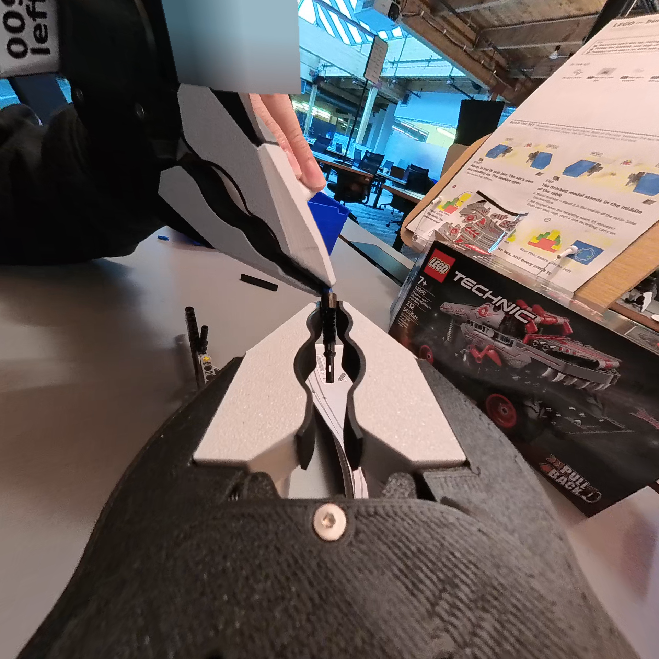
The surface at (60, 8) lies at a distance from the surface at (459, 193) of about 50 cm.
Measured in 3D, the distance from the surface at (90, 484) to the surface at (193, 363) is 10 cm.
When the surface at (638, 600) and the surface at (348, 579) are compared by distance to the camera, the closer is the surface at (348, 579).
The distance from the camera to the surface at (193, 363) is 23 cm.
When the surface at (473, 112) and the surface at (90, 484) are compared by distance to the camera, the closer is the surface at (90, 484).
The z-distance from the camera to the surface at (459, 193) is 48 cm.
